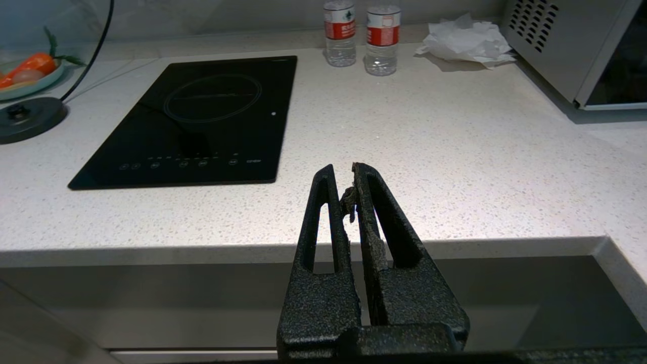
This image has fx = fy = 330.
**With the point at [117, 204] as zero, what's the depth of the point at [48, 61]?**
Roughly 29.7 centimetres

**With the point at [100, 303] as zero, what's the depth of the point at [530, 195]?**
Roughly -12.1 centimetres

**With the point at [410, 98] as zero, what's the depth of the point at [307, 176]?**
Roughly -13.6 centimetres

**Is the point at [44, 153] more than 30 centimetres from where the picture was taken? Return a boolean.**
True

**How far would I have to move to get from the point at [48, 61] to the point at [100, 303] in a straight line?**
Roughly 58.6 centimetres

